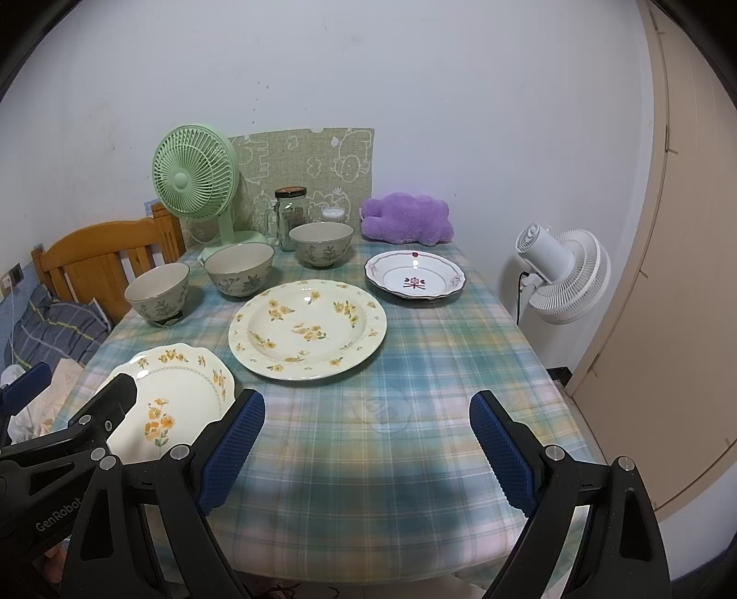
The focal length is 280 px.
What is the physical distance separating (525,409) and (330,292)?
31.6cm

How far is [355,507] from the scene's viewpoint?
0.201m

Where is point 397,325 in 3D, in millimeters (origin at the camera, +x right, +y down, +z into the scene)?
(45, 15, 410)

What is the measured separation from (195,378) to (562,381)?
1547 mm

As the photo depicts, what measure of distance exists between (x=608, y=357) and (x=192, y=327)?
56.05 inches

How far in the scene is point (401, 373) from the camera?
0.334 m

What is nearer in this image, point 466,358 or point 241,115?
point 466,358

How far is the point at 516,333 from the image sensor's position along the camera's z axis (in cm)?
39.9

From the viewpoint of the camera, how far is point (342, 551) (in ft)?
0.547

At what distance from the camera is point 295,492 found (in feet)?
0.688

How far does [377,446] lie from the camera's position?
0.835ft

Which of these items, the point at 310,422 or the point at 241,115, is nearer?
the point at 310,422

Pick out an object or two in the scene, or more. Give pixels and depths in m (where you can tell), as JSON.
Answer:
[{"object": "red motif", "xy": [414, 276], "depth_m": 0.521}, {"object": "white fan", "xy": [561, 272], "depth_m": 0.609}, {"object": "round yellow-flowered plate", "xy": [307, 328], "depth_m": 0.389}, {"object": "door", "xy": [681, 276]}]

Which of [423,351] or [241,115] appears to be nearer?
[423,351]

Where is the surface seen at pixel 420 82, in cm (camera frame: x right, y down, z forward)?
(13.3, -56.8, 51.2)

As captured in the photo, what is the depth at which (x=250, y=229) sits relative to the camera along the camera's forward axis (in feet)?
2.345

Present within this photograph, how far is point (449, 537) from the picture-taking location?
174 millimetres

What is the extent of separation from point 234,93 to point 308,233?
0.444 metres
